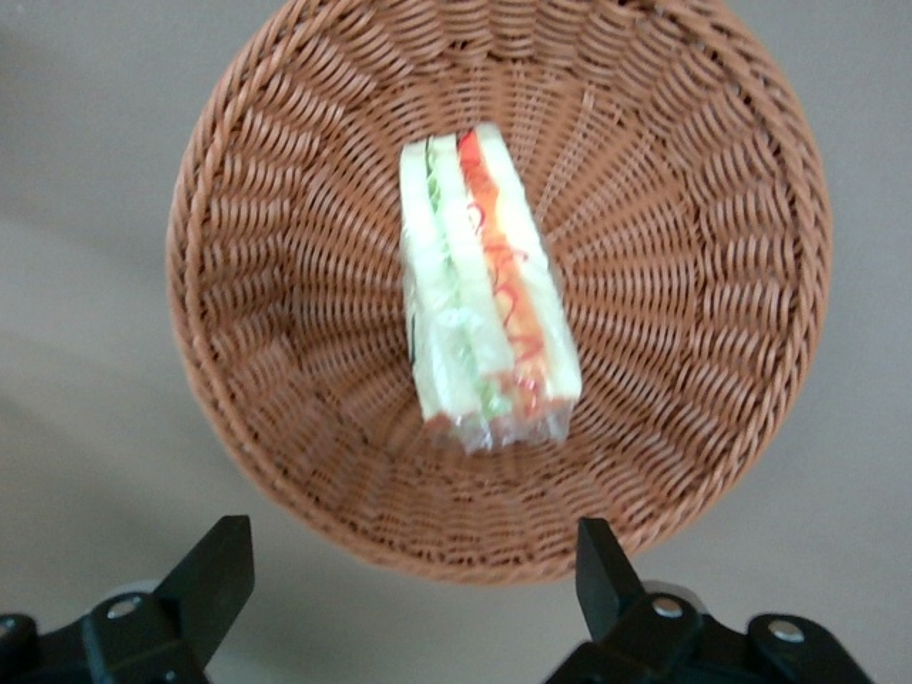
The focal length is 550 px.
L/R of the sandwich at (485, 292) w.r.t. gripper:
right
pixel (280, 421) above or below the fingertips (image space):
above
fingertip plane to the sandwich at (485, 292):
1.6 in
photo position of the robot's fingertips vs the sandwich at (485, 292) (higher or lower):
lower
